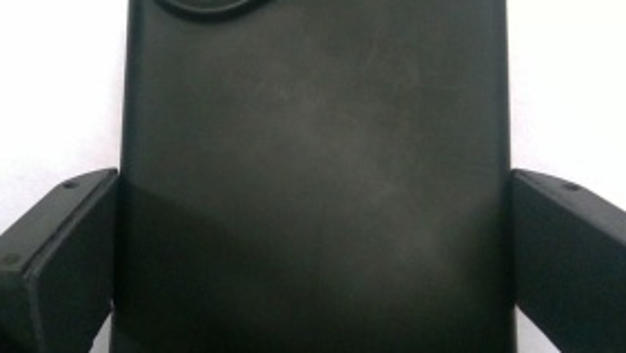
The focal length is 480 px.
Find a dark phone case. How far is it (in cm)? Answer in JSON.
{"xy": [314, 323], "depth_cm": 7.9}
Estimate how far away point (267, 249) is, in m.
0.08
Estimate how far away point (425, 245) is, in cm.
8.1
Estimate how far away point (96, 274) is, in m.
0.07
